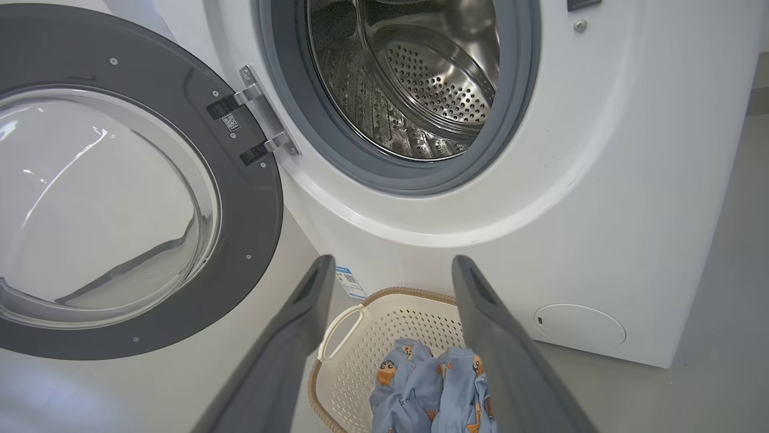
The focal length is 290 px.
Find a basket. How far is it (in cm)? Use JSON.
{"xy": [401, 313], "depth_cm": 49.4}
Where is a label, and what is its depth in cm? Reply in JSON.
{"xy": [348, 281], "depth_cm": 61.2}
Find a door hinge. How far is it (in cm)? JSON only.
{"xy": [231, 103], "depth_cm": 37.6}
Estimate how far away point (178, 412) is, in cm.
58.4
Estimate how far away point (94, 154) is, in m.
0.309
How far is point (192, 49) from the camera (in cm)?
39.3
